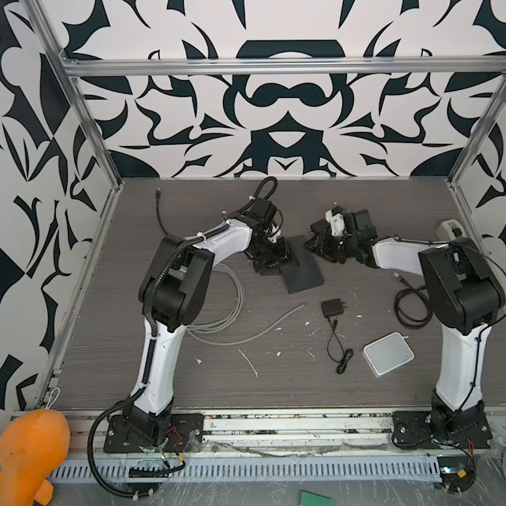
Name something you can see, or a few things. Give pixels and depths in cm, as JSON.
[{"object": "grey coiled ethernet cable", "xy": [229, 333], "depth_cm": 89.9}, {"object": "white square router box", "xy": [390, 352], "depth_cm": 85.8}, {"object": "black coiled cable", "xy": [411, 324], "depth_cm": 90.7}, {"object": "black power adapter", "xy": [331, 308], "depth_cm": 92.3}]
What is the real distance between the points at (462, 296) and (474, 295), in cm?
2.3
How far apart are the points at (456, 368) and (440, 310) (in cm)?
12.1
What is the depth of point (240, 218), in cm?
77.8
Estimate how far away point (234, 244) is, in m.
0.709
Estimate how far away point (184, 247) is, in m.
0.610
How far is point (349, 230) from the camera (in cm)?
86.7
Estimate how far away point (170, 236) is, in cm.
60.3
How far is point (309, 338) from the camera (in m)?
0.892
